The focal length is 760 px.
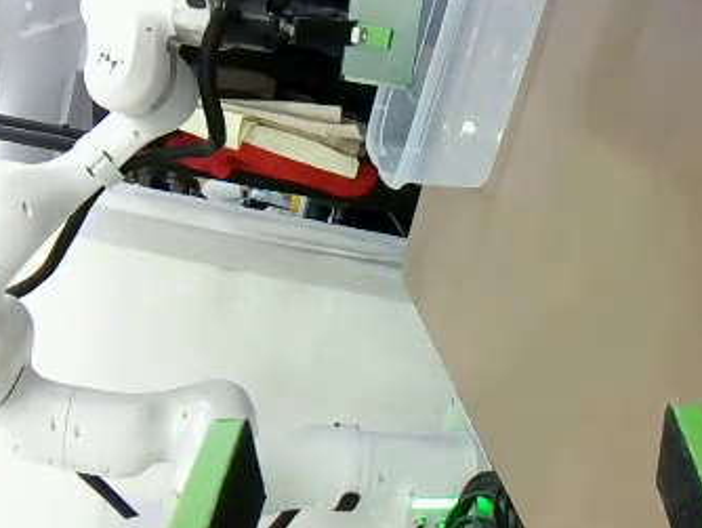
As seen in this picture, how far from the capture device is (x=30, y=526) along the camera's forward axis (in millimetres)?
2218

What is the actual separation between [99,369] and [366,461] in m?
1.30

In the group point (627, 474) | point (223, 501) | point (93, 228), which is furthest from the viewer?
point (93, 228)

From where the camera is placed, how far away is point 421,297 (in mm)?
929

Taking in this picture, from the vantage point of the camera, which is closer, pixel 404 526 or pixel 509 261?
pixel 509 261

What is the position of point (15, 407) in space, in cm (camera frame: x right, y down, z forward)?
(-41.6, 17.9, 87.1)

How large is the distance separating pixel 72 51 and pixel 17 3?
1.69 m

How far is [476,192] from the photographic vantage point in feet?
2.69

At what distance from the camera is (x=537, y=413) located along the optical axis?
58.9cm

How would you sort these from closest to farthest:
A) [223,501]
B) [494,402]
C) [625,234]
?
[223,501] < [625,234] < [494,402]

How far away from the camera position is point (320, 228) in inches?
94.95

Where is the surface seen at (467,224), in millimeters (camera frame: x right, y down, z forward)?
(126, -43, 821)

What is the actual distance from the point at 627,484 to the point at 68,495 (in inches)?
83.32

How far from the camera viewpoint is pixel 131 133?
0.79 metres

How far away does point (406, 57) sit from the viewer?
780 millimetres

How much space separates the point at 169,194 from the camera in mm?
2371

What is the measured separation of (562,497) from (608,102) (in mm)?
305

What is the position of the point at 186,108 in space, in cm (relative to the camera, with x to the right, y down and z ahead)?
(-17.8, -16.3, 79.0)

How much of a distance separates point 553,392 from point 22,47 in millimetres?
4727

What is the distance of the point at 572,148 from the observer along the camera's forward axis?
1.986 feet

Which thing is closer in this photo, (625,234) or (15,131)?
(625,234)

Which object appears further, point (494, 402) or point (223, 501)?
point (494, 402)

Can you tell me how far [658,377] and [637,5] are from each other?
290 mm
